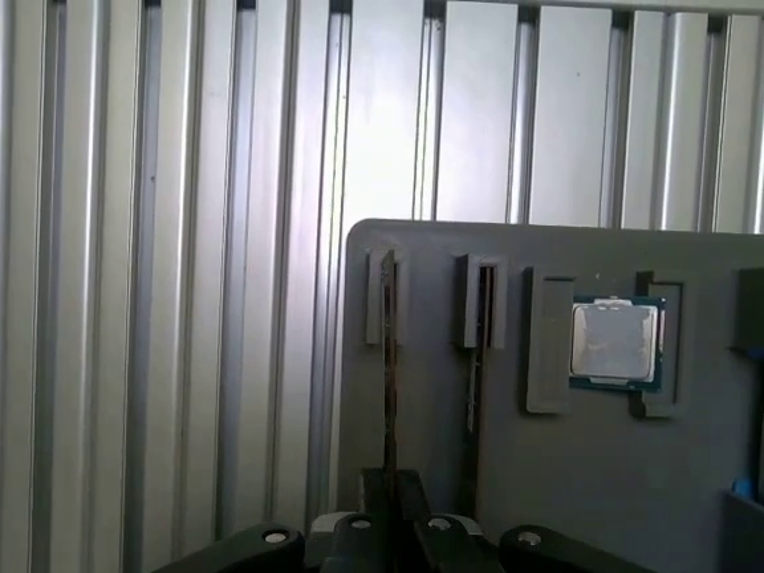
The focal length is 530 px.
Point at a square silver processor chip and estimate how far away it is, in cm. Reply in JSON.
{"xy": [617, 345], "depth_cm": 20.3}
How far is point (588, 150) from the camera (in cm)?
21.6
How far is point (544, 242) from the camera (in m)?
0.211
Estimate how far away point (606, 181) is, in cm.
21.8
